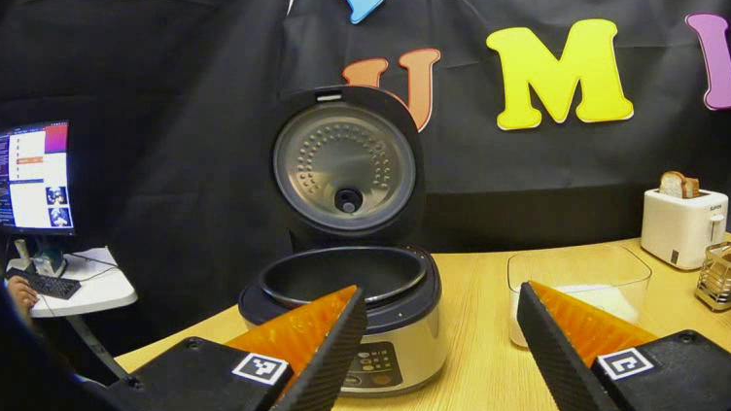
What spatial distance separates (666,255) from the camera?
36.5cm

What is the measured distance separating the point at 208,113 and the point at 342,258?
771mm

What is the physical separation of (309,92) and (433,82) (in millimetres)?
504

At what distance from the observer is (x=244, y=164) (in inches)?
38.08

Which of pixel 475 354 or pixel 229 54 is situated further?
pixel 229 54

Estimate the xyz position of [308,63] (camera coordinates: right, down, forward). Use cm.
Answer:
(-22.2, -53.4, 94.7)

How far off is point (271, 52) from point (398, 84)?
531mm

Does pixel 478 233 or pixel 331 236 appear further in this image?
pixel 478 233

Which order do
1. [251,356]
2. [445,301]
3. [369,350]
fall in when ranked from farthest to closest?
[445,301]
[369,350]
[251,356]

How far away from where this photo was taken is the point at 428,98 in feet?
2.44

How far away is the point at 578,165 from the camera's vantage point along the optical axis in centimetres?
55.6

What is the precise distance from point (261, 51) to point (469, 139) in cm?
81.1

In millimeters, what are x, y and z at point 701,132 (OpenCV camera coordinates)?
(712, -148, 344)

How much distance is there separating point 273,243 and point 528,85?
0.96 meters

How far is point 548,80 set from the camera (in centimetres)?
54.3

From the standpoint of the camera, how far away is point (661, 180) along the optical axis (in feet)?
1.33

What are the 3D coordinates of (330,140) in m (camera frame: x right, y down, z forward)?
(-0.046, -0.092, 0.387)

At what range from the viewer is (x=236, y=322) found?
1.543 ft

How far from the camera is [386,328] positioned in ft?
0.75

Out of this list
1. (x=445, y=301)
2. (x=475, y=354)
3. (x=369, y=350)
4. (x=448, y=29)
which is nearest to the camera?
(x=369, y=350)

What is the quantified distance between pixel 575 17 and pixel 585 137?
1.110ft

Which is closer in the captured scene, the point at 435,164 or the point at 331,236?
the point at 331,236

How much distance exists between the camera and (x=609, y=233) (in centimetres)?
57.6
